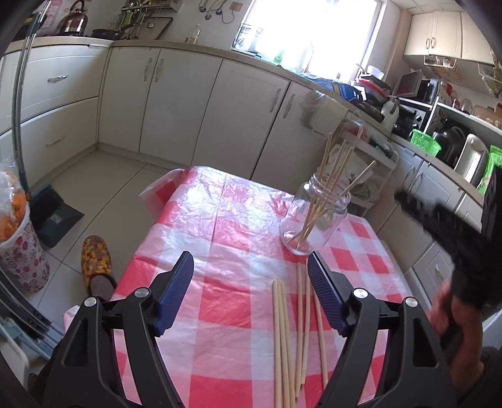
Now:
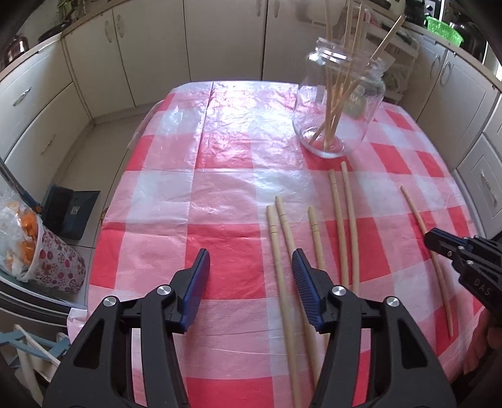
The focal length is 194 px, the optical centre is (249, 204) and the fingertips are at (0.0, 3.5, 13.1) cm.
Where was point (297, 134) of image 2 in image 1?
[280, 234]
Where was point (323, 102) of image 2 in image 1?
[303, 213]
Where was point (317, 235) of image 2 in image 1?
[285, 300]
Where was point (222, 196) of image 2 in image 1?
[228, 264]
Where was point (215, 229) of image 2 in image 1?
[222, 284]
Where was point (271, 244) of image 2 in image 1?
[256, 299]
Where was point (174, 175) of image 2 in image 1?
[197, 241]
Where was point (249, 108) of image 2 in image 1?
[250, 207]
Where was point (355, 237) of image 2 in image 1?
[309, 305]
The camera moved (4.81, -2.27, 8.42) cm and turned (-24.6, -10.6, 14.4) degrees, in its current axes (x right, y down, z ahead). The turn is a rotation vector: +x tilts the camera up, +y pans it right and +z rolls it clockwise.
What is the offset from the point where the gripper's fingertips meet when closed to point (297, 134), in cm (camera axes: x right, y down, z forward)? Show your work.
Match in image 1: (280, 234)
Lens distortion: too large to triangulate
Depth by eye ≈ 19.9 cm
Right of the camera ≈ 5.3 cm
Down from the camera ≈ -7.7 cm
Offset = (right, down, depth) - fingertips = (5.3, -7.7, 19.9) - (0.0, 3.5, 13.1) = (5.3, -11.2, 6.8) cm
If I closed now, would that point be between the fingertips? no
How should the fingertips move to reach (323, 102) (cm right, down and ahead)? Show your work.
Match in image 1: (303, 213)
Lens distortion: too large to triangulate
Depth by eye ≈ 14.5 cm
Right of the camera ≈ 6.5 cm
Down from the camera ≈ -9.0 cm
Offset = (right, down, depth) - fingertips = (6.5, -9.0, 14.5) - (0.0, 3.5, 13.1) = (6.5, -12.5, 1.4) cm
If I closed now, would that point be between the fingertips? no
